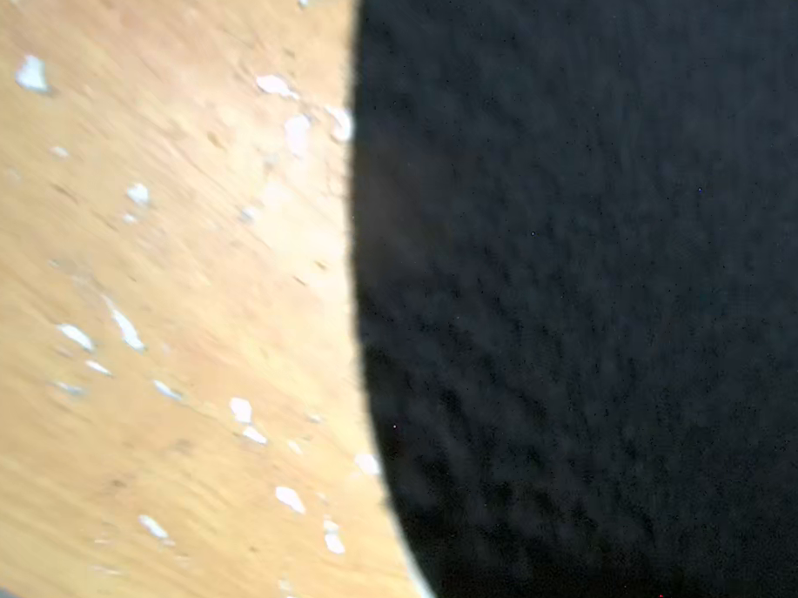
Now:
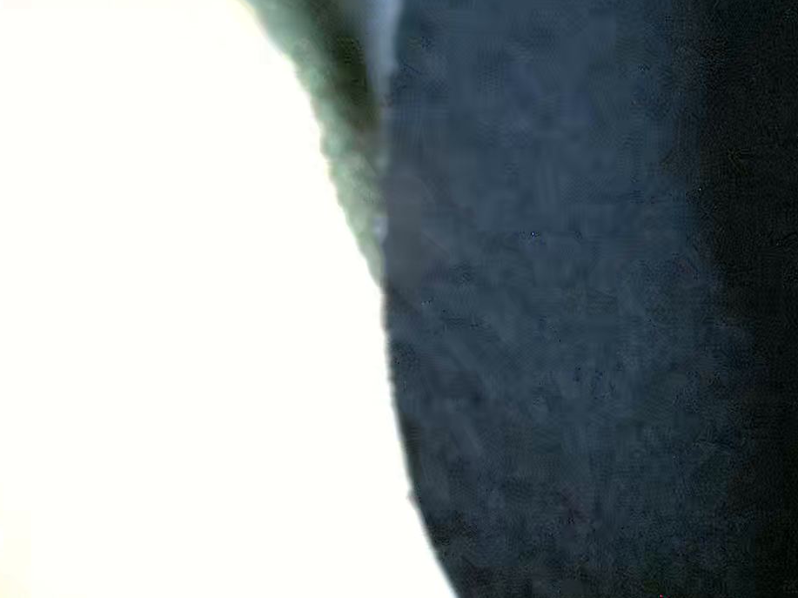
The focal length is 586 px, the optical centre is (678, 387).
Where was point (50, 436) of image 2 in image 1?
[313, 427]
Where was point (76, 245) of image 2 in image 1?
[304, 284]
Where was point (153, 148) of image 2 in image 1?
[337, 201]
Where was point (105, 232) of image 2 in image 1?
[319, 272]
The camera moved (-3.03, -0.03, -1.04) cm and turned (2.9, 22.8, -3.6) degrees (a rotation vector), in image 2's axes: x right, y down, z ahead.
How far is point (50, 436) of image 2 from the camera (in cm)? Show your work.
Match in image 1: (313, 427)
Lens distortion: small
Without the rotation = (313, 427) rotated by (-2.9, -22.8, 3.6) degrees = (-158, 440)
Parallax in x = -158 - 50 = -208 px
Pixels from centre = -158 - 678 = -836 px
Depth = (focal length · move right - pixels from centre · move ahead) / parallax = (586 · (-3.03) - (-836) · (-1.04)) / (-208) = (-1775.58 - 869.44) / (-208) = -2645.02 / (-208) = 12.7 cm
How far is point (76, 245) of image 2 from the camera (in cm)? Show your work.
Match in image 1: (304, 284)
Lens distortion: small, but non-square pixels can throw off triangulation
Depth ≈ 11.7 cm
